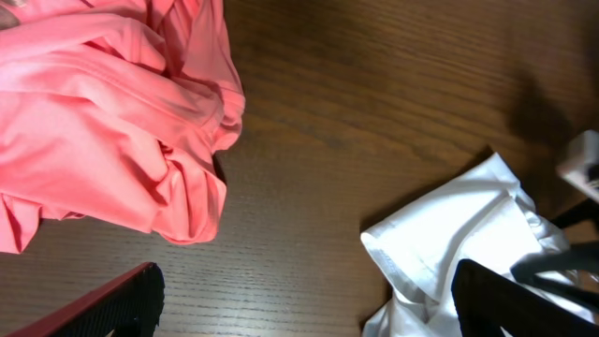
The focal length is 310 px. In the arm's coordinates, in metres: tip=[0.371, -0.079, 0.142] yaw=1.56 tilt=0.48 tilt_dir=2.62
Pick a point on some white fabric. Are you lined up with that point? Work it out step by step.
White fabric: pixel (473, 220)
Where the gripper would land: (253, 203)
Error right in the picture ≈ 0.196 m
Error up in the picture ≈ -0.019 m
Picture right, in the arm's axes = (cos(yaw), sin(yaw)) = (cos(1.56), sin(1.56)) = (0.011, 1.000)
Picture up, in the arm's axes = (-sin(yaw), cos(yaw)) = (-1.000, 0.011)
Move = error right · picture right + error up · picture up = 0.196 · (0.011, 1.000) + (-0.019) · (-1.000, 0.011) = (0.021, 0.196) m
Goal = tip + move = (0.371, -0.079) + (0.021, 0.196) = (0.392, 0.117) m
Length of the move = √(0.021² + 0.196²) = 0.197 m
Lined up (within 0.02 m)? 0.197 ≥ 0.02, so no
